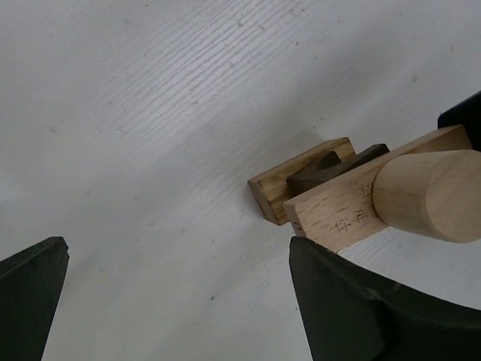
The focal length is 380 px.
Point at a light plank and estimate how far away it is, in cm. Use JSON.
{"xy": [352, 209], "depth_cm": 14.4}
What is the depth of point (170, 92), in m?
0.236
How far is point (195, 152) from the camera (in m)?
0.240
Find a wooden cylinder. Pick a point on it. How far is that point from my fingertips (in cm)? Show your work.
Where the fingertips would meet: pixel (175, 245), depth ≈ 14.9 cm
Wooden cylinder: pixel (434, 194), depth ≈ 11.5 cm
Forward = object depth - fingertip depth = 11.5 - 14.9 = -3.4 cm
Right of the fingertips ≈ 8.1 cm
Down from the fingertips ≈ -1.9 cm
Straight-line distance = sqrt(forward^2 + right^2 + down^2) = sqrt((-3.4)^2 + 8.1^2 + (-1.9)^2) = 9.0 cm
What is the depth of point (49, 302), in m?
0.134
